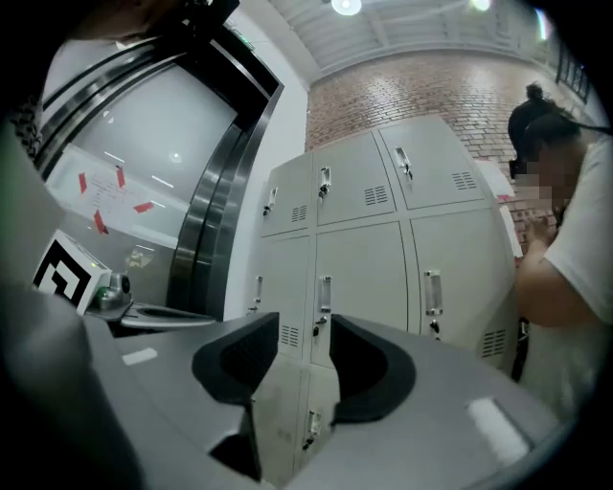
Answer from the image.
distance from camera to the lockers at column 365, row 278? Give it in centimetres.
Somewhere near 36.7 centimetres.

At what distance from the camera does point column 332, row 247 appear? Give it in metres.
0.446 metres, roughly.

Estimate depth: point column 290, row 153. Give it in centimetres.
I'd say 109.5 centimetres.

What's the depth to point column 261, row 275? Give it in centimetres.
Approximately 57.0 centimetres.

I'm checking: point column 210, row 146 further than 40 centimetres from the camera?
yes

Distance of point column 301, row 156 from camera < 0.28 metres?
no

